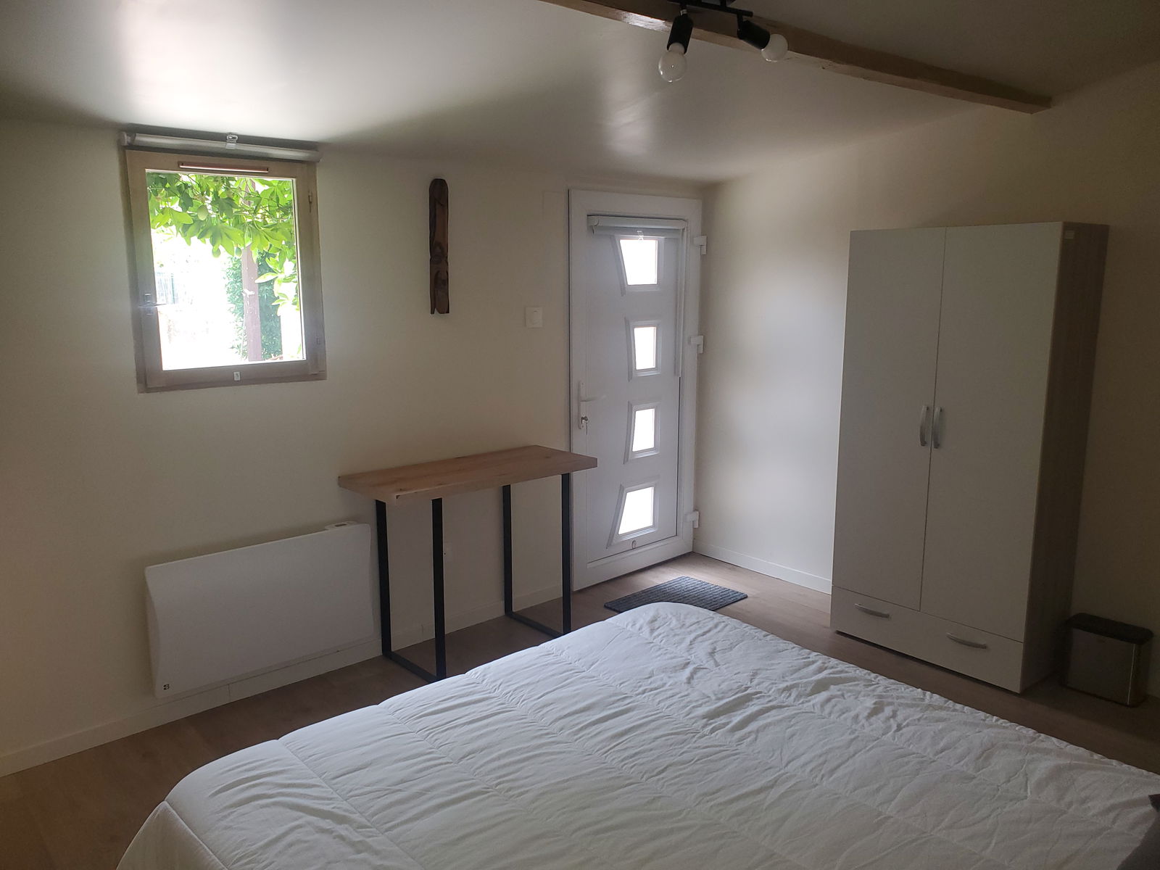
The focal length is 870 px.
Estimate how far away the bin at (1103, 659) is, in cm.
326.4
